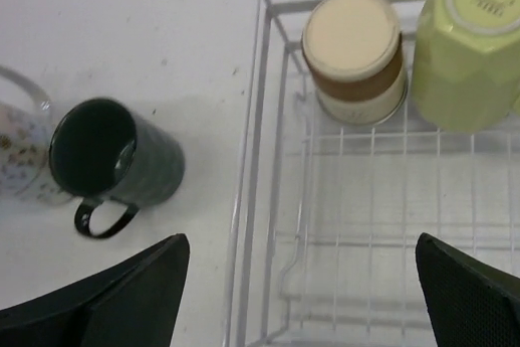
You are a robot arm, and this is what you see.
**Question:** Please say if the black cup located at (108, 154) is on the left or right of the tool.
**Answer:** Left.

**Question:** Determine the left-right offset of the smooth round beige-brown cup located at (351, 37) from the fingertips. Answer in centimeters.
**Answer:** 3.3 cm to the right.

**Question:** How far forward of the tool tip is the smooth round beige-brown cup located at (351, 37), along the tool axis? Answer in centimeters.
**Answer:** 16.0 cm.

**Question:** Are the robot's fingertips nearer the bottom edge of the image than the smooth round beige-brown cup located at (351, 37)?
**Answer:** Yes.

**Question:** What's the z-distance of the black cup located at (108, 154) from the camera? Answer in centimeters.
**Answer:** 40.4 cm.

